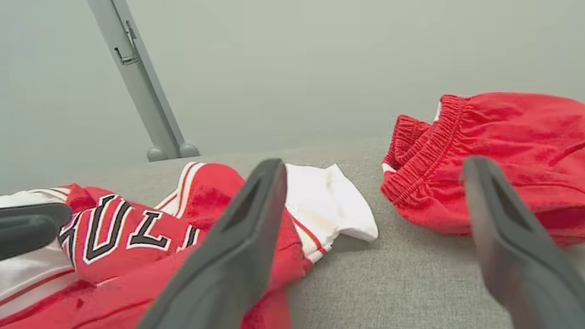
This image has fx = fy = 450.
Prompt: Report the depth difference of the surface at (112, 183) with respect to the surface at (43, 274). Say it as you would aloud.
Response: Eighteen centimetres.

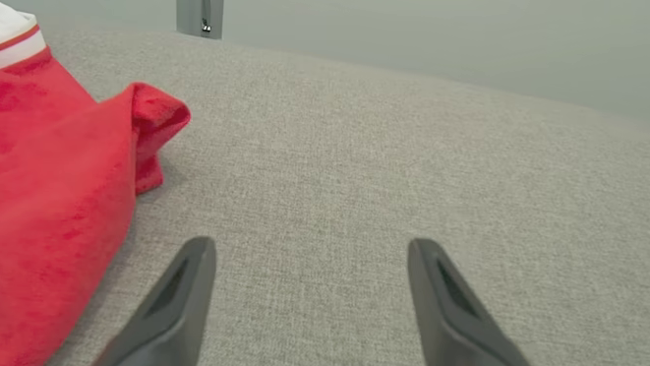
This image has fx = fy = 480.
Prompt: Report the depth difference of the surface at (628, 276) with respect to the surface at (54, 153). Say it as you would aloud.
Response: Five centimetres.

